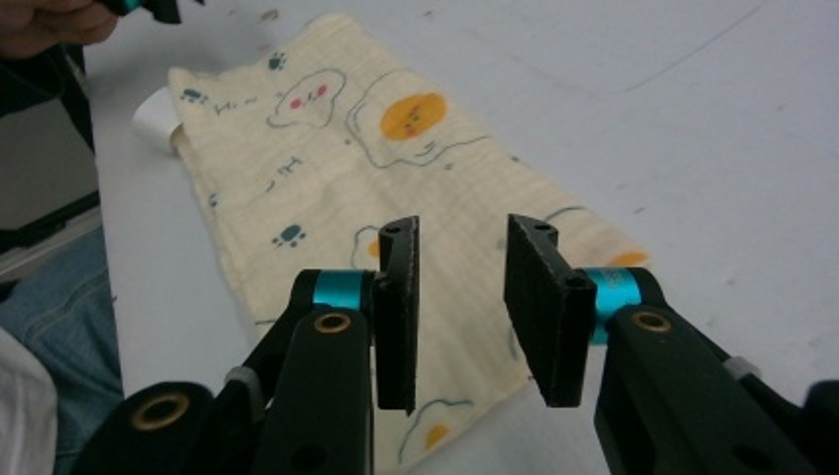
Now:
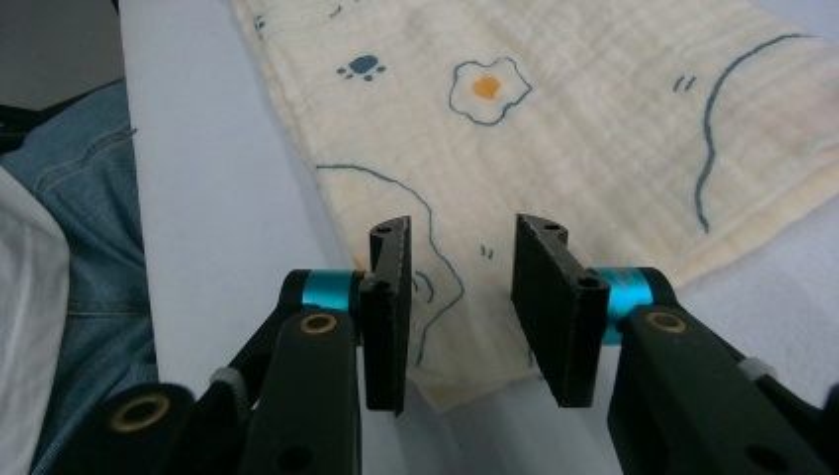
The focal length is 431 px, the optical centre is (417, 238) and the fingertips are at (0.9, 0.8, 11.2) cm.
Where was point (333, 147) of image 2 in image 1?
[267, 306]
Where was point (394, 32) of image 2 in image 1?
[314, 203]
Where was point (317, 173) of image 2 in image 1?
[256, 328]
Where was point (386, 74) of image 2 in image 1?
[307, 240]
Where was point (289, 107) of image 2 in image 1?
[236, 273]
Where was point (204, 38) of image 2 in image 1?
[169, 213]
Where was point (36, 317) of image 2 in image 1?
[29, 462]
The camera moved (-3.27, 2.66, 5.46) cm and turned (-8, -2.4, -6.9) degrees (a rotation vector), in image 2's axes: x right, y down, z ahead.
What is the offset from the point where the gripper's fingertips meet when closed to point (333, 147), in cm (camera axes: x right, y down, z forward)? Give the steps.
Same point in image 1: (267, 306)
Lens distortion: small
With the camera's turn undone = (267, 306) rotated by (8, 2.4, 6.9) degrees = (285, 228)
Parallax in y = 228 - 147 = 81 px
Pixels from centre = 228 - 238 = -10 px
Depth = (focal length * move down - pixels from centre * move ahead) / parallax = (431 * 2.66 - (-10) * 5.46) / 81 = (1146.46 - (-54.6)) / 81 = 1201.06 / 81 = 14.8 cm
Right of the camera = (x - centre x) * depth / focal length = (333 - 417) * 14.8 / 431 = -2.9 cm
Down from the camera = (y - centre y) * depth / focal length = (147 - 238) * 14.8 / 431 = -3.1 cm
From the fingertips = (right, down, depth) - fingertips = (-2.9, -3.1, 14.8) - (0.9, 0.8, 11.2) = (-3.8, -3.9, 3.6) cm
Between the fingers? no
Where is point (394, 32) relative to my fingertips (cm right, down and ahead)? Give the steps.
Same point in image 1: (314, 203)
Lens distortion: small
With the camera's turn undone = (314, 203) rotated by (8, 2.4, 6.9) degrees = (339, 131)
Parallax in y = 131 - 32 = 99 px
Pixels from centre = 131 - 238 = -107 px
Depth = (focal length * move down - pixels from centre * move ahead) / parallax = (431 * 2.66 - (-107) * 5.46) / 99 = (1146.46 - (-584.22)) / 99 = 1730.68 / 99 = 17.5 cm
Right of the camera = (x - centre x) * depth / focal length = (394 - 417) * 17.5 / 431 = -0.9 cm
Down from the camera = (y - centre y) * depth / focal length = (32 - 238) * 17.5 / 431 = -8.4 cm
From the fingertips = (right, down, depth) - fingertips = (-0.9, -8.4, 17.5) - (0.9, 0.8, 11.2) = (-1.8, -9.2, 6.3) cm
Between the fingers? no
